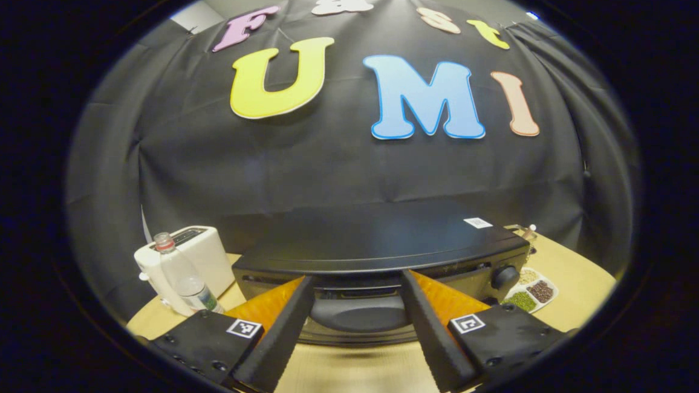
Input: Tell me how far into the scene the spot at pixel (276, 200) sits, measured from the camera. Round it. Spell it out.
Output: Twenty inches
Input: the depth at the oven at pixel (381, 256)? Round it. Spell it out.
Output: Seven inches
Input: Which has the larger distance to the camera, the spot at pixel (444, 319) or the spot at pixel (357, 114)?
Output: The spot at pixel (357, 114)
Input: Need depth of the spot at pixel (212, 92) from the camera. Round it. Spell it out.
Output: Eighteen inches
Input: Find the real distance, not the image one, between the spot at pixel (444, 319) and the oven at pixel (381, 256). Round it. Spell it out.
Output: Four inches
